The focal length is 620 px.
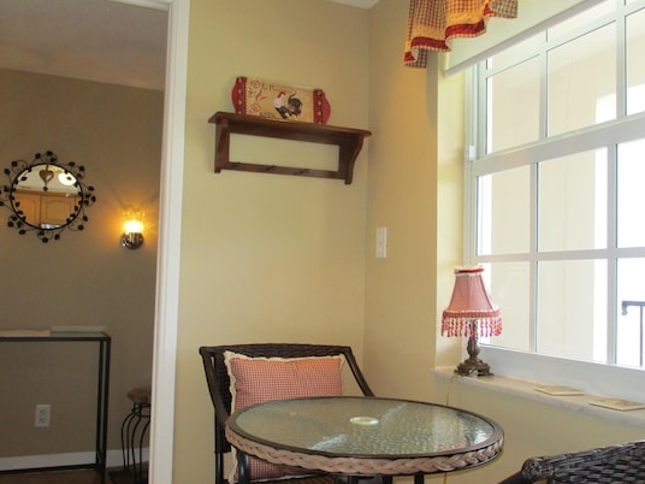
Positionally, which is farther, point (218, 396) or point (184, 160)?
point (184, 160)

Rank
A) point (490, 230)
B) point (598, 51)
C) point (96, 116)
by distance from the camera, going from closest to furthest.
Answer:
point (598, 51)
point (490, 230)
point (96, 116)

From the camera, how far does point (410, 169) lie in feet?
7.84

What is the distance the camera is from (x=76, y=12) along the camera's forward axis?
2979 mm

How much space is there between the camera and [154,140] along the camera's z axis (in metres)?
4.12

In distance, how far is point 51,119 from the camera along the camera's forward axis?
3891 mm

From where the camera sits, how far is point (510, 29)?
6.37ft

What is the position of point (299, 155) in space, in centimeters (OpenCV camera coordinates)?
(-10, -36, 262)

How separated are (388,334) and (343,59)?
47.4 inches

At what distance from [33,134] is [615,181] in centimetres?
339

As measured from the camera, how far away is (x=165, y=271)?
2356 mm

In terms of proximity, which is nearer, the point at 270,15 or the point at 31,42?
the point at 270,15

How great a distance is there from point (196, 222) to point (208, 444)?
0.86 metres

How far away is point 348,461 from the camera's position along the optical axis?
1213 millimetres

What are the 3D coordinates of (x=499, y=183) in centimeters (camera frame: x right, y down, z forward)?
(61, -20, 213)

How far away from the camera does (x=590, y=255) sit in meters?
1.74

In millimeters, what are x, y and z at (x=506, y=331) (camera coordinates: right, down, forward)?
(619, 302, 2066)

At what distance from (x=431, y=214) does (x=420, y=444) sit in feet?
3.49

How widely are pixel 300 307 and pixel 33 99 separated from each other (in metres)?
2.39

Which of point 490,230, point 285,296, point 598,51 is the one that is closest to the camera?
point 598,51

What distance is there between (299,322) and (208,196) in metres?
0.63

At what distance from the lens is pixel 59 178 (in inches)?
153

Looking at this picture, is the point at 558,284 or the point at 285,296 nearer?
the point at 558,284
